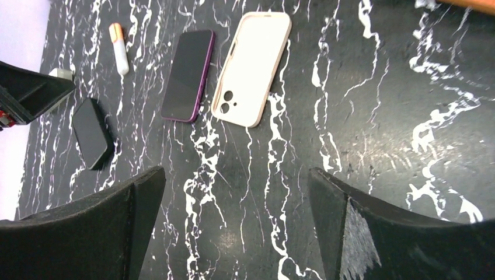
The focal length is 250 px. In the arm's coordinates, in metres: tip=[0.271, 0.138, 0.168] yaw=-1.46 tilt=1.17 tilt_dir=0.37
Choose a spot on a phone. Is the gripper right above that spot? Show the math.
Phone: at (188, 76)
Going straight down, the gripper lands at: (311, 184)
Offset right in the image ≈ -0.175 m
Offset up in the image ≈ 0.169 m
Image right, in the arm's axes = (cos(yaw), sin(yaw)) = (cos(-1.46), sin(-1.46)) = (0.111, -0.994)
Image up, in the arm's axes = (-sin(yaw), cos(yaw)) = (0.994, 0.111)
Move = offset right · image right + offset up · image up = -0.175 · (0.111, -0.994) + 0.169 · (0.994, 0.111) = (0.149, 0.193) m
Target = tip + move = (0.271, 0.138) + (0.149, 0.193) = (0.420, 0.331) m
Length of the move = √(0.149² + 0.193²) = 0.244 m
Lined up (within 0.02 m)? 0.244 ≥ 0.02, so no
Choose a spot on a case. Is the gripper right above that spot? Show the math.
Case: at (252, 67)
Going straight down, the gripper lands at: (311, 184)
Offset right in the image ≈ -0.066 m
Offset up in the image ≈ 0.154 m
Image right, in the arm's axes = (cos(yaw), sin(yaw)) = (cos(-1.46), sin(-1.46)) = (0.111, -0.994)
Image up, in the arm's axes = (-sin(yaw), cos(yaw)) = (0.994, 0.111)
Move = offset right · image right + offset up · image up = -0.066 · (0.111, -0.994) + 0.154 · (0.994, 0.111) = (0.146, 0.083) m
Target = tip + move = (0.271, 0.138) + (0.146, 0.083) = (0.417, 0.221) m
Length of the move = √(0.146² + 0.083²) = 0.168 m
Lined up (within 0.02 m)? 0.168 ≥ 0.02, so no
